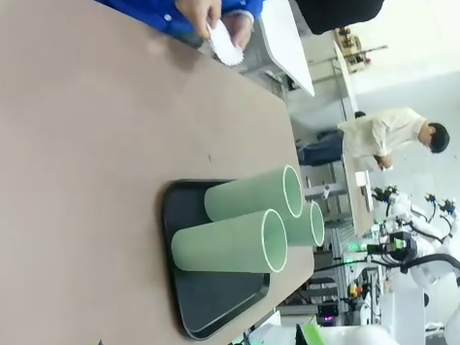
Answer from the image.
How far does the cup located at (242, 244) extend at its longest (cm)?
16.6

I'm curious how wide the cup located at (242, 244) is. I need it in cm.
7.3

